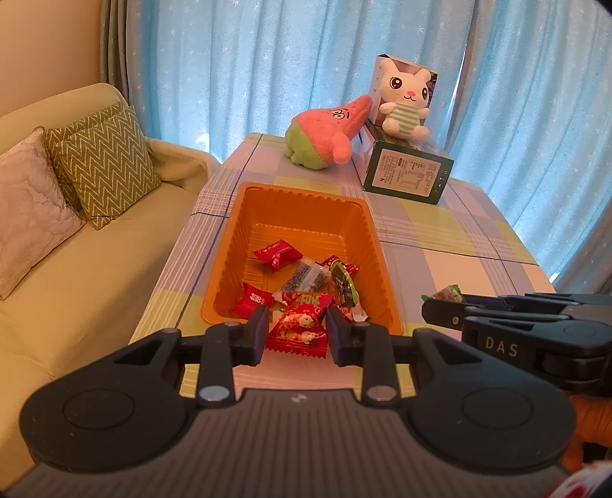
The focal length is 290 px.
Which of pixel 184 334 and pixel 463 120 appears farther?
pixel 463 120

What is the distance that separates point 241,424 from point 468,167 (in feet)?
3.564

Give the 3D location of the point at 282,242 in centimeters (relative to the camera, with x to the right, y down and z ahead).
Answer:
(-2.5, 0.1, 41.9)

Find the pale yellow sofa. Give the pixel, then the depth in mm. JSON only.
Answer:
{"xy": [77, 276], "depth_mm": 699}

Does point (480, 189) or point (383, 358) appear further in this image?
point (480, 189)

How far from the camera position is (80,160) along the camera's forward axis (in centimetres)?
76.3

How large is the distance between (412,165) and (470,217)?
22.8 centimetres

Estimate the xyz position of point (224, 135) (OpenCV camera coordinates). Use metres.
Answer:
(-0.317, -0.454, 1.128)

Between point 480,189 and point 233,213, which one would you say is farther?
point 480,189

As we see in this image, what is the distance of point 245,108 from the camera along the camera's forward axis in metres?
1.022

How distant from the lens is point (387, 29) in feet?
2.296

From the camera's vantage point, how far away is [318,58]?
83.0cm

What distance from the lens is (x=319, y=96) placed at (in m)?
0.921

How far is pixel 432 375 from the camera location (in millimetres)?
66

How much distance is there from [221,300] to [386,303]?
19.1 cm

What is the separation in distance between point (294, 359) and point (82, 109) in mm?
1198

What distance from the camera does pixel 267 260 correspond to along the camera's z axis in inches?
15.56

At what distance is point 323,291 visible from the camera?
39.8 centimetres
